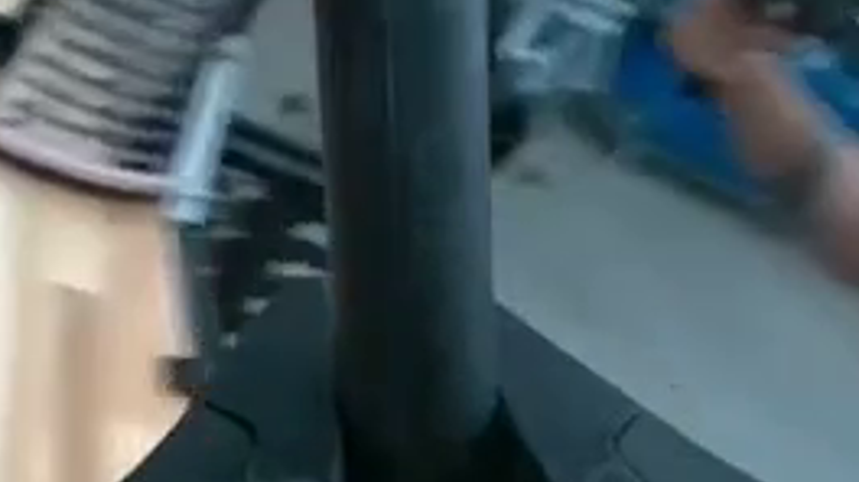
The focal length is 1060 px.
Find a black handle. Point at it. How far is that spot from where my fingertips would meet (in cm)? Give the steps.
Where the fingertips would meet: at (413, 333), depth ≈ 11.0 cm
Black handle: at (392, 379), depth ≈ 7.7 cm
Forward = object depth − fingertip depth = 7.7 − 11.0 = -3.3 cm
Right of the fingertips ≈ -0.5 cm
Down from the fingertips ≈ -0.2 cm
Straight-line distance = √(forward² + right² + down²) = √((-3.3)² + (-0.5)² + (-0.2)²) = 3.3 cm
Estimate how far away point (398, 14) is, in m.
0.075
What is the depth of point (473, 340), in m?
0.080
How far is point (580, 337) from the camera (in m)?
3.347
